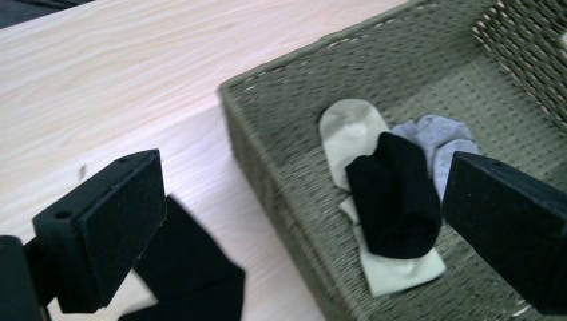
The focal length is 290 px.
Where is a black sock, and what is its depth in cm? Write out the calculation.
Location: (396, 201)
Endpoints: (379, 140), (412, 257)
Size in pixels = √((412 - 379)² + (257 - 140)²) = 122 px
Real size ≈ 11.7 cm
Distance from the camera = focal length × real size / size in pixels = 290 × 11.7 / 122 = 27.8 cm
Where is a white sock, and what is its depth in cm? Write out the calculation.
Location: (353, 125)
Endpoints: (328, 163), (368, 102)
Size in pixels = √((368 - 328)² + (163 - 102)²) = 73 px
Real size ≈ 8.6 cm
Distance from the camera = focal length × real size / size in pixels = 290 × 8.6 / 73 = 34.2 cm
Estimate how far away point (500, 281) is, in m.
0.294
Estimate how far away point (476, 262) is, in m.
0.298
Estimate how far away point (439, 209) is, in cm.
25.8
